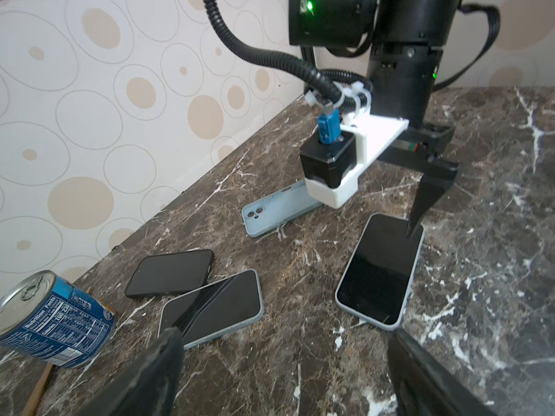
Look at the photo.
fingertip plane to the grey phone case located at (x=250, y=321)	6 inches
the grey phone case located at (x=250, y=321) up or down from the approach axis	down
